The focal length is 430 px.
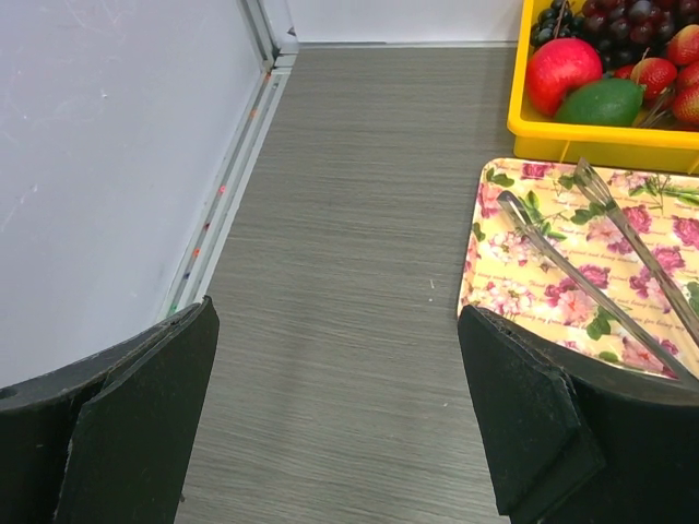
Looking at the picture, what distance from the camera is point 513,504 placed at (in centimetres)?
10.4

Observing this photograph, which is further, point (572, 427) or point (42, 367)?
point (42, 367)

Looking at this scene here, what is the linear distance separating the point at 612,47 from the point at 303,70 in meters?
0.40

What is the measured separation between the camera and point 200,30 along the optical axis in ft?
1.75

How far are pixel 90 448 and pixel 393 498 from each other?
33.1 cm

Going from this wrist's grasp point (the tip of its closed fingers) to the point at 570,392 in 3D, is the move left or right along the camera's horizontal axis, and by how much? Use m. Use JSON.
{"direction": "right", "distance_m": 0.044}

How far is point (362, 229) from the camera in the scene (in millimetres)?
478

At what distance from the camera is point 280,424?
0.39 m

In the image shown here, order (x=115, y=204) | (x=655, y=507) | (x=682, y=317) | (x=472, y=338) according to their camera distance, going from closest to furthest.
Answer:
(x=655, y=507), (x=472, y=338), (x=682, y=317), (x=115, y=204)

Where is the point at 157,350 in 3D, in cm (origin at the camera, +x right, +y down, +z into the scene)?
(-4.5, 2.0, 10.0)

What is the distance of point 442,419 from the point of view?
1.225 ft

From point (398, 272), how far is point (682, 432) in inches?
15.48

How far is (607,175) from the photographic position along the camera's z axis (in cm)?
44.8

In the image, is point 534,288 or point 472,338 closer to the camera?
point 472,338

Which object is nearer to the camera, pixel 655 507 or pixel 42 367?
pixel 655 507

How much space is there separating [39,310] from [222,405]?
0.592ft

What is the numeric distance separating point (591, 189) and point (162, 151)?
477 mm

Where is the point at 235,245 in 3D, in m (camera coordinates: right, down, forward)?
(-0.133, -0.022, 0.496)

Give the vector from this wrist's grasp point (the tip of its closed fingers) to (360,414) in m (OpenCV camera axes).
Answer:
(0.013, 0.117, 0.237)

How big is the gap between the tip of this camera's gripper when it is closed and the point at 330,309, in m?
0.29

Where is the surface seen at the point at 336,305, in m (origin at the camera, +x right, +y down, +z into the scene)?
(-0.014, 0.042, 0.440)

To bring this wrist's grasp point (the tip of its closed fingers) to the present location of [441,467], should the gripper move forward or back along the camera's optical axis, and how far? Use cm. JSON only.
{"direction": "forward", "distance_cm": 20.7}

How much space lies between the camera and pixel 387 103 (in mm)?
564

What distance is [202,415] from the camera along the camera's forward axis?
408 mm

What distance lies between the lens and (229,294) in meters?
0.47

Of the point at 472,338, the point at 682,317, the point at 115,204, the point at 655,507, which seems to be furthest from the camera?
the point at 115,204

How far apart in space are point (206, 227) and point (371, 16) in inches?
14.97
